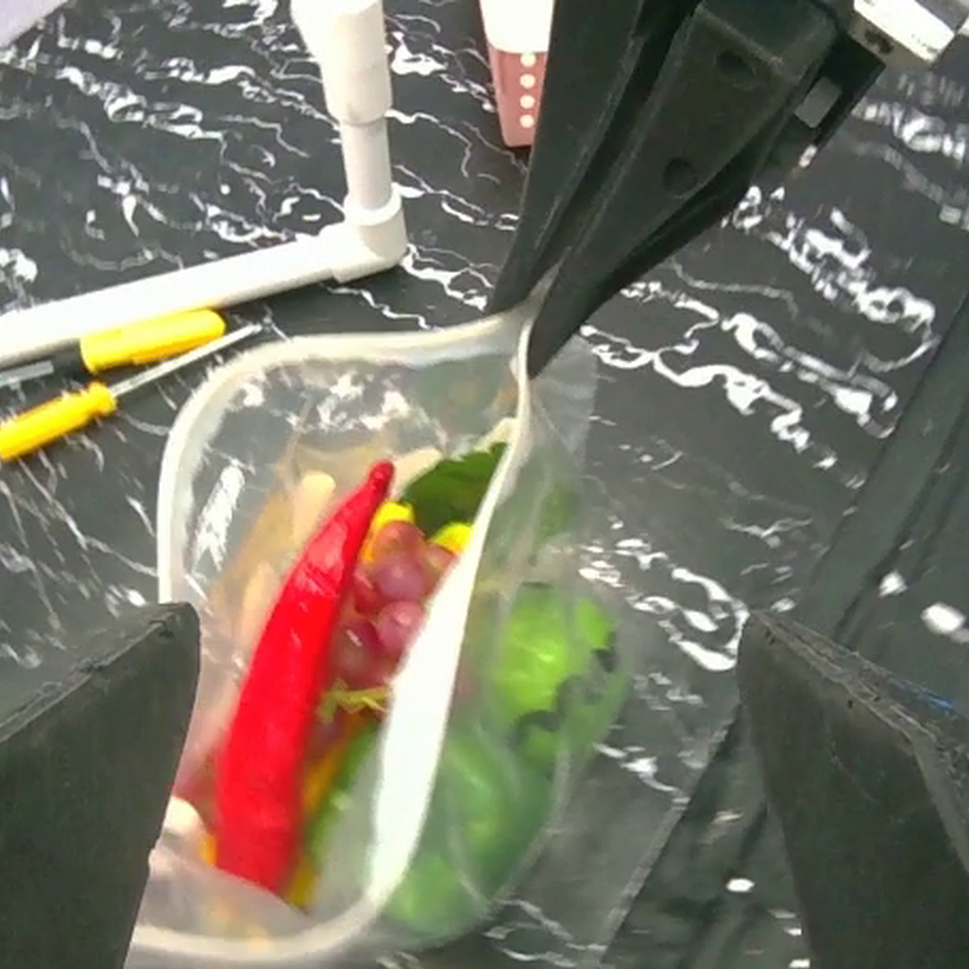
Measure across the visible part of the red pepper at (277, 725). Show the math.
Physical span ≈ 11.3 cm
Endpoints: (240, 877), (330, 517)
Apparent span = sqrt((330 - 240)^2 + (877 - 517)^2) = 371 px
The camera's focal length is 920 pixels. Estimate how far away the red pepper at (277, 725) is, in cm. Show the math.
Distance = focal length * physical span / apparent span = 920 * 11.3 / 371 = 28.0 cm
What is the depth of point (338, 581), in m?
0.277
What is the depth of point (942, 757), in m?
0.088
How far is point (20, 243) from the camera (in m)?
0.597
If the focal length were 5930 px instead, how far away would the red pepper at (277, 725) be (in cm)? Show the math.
Distance = focal length * physical span / apparent span = 5930 * 11.3 / 371 = 180.6 cm
